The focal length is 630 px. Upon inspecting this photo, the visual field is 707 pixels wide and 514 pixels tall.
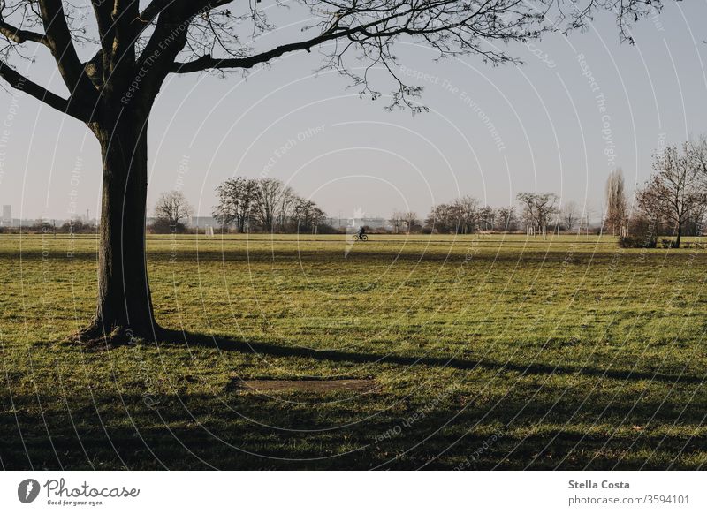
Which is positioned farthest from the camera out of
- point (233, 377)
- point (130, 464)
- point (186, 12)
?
point (186, 12)

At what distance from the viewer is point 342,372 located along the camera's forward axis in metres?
10.5

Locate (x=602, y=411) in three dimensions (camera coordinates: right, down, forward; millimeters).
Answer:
(3286, 2049, 8289)

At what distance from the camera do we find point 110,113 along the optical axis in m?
11.9

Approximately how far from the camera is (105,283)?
1214 centimetres

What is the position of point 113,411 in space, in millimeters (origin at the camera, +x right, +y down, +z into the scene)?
(-3104, 2006, 8117)

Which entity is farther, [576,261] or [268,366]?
[576,261]

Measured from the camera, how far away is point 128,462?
6.40 meters

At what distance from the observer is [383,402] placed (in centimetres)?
870

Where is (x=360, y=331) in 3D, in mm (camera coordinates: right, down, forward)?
(154, 1733, 14562)

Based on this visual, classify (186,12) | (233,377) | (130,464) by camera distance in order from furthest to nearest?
(186,12)
(233,377)
(130,464)

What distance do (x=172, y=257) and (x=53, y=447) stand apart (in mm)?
32389

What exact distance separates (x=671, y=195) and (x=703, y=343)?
4929 cm

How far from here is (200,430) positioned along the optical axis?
741 centimetres

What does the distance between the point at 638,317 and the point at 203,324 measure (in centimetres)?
1140

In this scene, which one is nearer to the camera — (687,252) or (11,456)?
(11,456)

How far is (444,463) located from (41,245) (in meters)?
48.4

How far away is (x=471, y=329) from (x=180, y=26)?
9.06 m

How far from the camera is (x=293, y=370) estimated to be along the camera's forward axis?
34.8 feet

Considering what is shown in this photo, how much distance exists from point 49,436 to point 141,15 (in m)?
8.33

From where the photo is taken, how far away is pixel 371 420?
7.85 meters

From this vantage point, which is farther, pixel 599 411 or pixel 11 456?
pixel 599 411

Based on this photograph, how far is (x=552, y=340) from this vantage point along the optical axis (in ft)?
43.7
